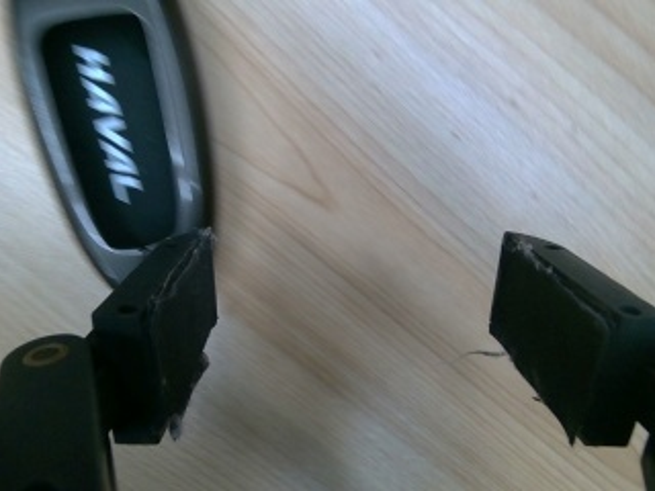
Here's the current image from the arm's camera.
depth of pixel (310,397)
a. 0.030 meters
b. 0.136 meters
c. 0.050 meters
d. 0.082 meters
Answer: b
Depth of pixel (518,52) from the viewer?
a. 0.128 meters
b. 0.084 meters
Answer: a
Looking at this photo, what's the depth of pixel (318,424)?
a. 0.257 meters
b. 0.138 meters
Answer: b
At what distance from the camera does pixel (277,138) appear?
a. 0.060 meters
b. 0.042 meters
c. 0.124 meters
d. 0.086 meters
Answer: c
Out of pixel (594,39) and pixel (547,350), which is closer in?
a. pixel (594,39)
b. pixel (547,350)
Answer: b
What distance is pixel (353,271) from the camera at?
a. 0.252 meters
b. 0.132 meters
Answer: b
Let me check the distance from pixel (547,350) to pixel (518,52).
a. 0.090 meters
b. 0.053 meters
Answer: a
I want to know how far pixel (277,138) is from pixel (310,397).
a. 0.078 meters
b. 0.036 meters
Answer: a
